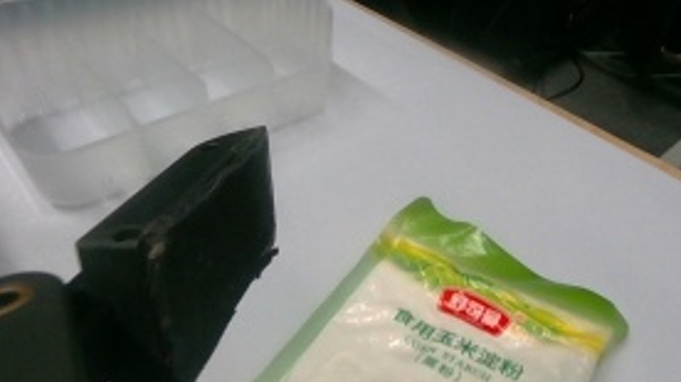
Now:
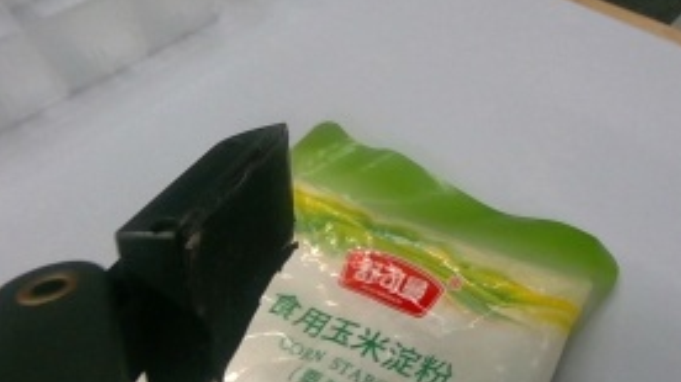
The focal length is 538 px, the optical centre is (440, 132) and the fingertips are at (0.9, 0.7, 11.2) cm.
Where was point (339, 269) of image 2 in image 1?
[438, 299]
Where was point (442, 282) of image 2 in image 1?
[511, 315]
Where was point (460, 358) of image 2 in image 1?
[528, 362]
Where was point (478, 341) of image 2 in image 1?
[539, 354]
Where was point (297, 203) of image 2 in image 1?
[405, 250]
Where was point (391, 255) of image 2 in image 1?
[473, 293]
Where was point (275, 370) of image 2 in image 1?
[404, 355]
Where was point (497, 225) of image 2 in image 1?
[543, 285]
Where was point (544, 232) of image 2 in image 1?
[576, 294]
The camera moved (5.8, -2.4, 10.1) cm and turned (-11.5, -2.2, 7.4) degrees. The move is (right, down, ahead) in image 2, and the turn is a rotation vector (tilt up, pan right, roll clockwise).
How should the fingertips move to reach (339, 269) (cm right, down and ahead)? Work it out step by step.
In image 1: (438, 299)
Lens distortion: small
Without the rotation = (438, 299) rotated by (11.5, 2.2, -7.4) degrees = (472, 184)
Shift in x = 472 − 339 = 133 px
Pixels from centre = 472 − 440 = 32 px
Depth = (focal length × move right − pixels from centre × move ahead) ÷ shift = (538 × 5.8 − 32 × 10.1) ÷ 133 = (3120.4 − 323.2) ÷ 133 = 2797.2 ÷ 133 = 21.0 cm
Right of the camera = (x − centre x) × depth ÷ focal length = (339 − 440) × 21.0 ÷ 538 = -3.9 cm
Down from the camera = (y − centre y) × depth ÷ focal length = (269 − 132) × 21.0 ÷ 538 = 5.3 cm
From the fingertips = (right, down, depth) − fingertips = (-3.9, 5.3, 21.0) − (0.9, 0.7, 11.2) = (-4.8, 4.6, 9.8) cm
Would the fingertips close on that exact spot? no
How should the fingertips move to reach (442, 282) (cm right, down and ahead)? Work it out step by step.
In image 1: (511, 315)
Lens distortion: small
Without the rotation = (511, 315) rotated by (11.5, 2.2, -7.4) degrees = (544, 190)
Shift in x = 544 − 442 = 102 px
Pixels from centre = 544 − 440 = 104 px
Depth = (focal length × move right − pixels from centre × move ahead) ÷ shift = (538 × 5.8 − 104 × 10.1) ÷ 102 = (3120.4 − 1050.4) ÷ 102 = 2070 ÷ 102 = 20.3 cm
Right of the camera = (x − centre x) × depth ÷ focal length = (442 − 440) × 20.3 ÷ 538 = 0.1 cm
Down from the camera = (y − centre y) × depth ÷ focal length = (282 − 132) × 20.3 ÷ 538 = 5.7 cm
From the fingertips = (right, down, depth) − fingertips = (0.1, 5.7, 20.3) − (0.9, 0.7, 11.2) = (-0.8, 5.0, 9.1) cm
Would the fingertips close on that exact spot? no
